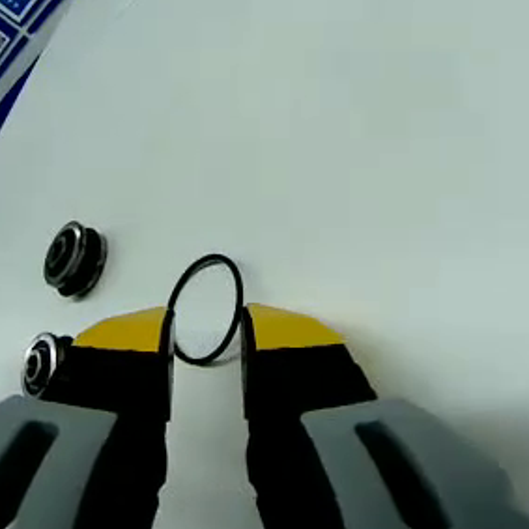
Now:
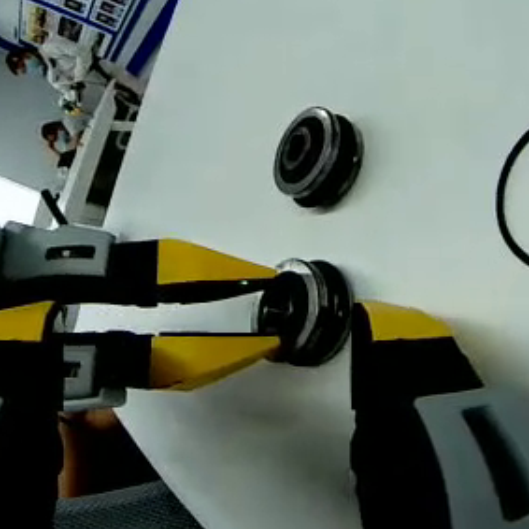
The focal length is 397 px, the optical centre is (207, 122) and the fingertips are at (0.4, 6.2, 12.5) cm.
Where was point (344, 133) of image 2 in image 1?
[90, 244]
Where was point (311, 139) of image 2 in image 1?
[66, 246]
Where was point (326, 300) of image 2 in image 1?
[60, 362]
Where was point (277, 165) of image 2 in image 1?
[46, 261]
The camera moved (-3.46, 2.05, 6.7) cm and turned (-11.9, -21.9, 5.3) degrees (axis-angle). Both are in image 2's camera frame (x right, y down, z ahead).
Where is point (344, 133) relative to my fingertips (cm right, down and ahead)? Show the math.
In image 1: (90, 244)
Lens distortion: too large to triangulate
Depth by eye ≈ 15.6 cm
Right of the camera ≈ 5.6 cm
Down from the camera ≈ 0.4 cm
Offset = (right, down, depth) − fingertips = (5.6, 0.4, 15.6) − (0.4, 6.2, 12.5) = (5.2, -5.8, 3.1) cm
Between the fingers? no
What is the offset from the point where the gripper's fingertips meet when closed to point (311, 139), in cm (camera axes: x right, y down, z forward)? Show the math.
In image 1: (66, 246)
Lens distortion: too large to triangulate
Depth by eye ≈ 16.2 cm
Right of the camera = (x − centre x) × depth ÷ focal length = (311 − 207) × 16.2 ÷ 397 = 4.2 cm
Down from the camera = (y − centre y) × depth ÷ focal length = (139 − 122) × 16.2 ÷ 397 = 0.7 cm
Offset = (right, down, depth) − fingertips = (4.2, 0.7, 16.2) − (0.4, 6.2, 12.5) = (3.8, -5.5, 3.7) cm
Between the fingers? no
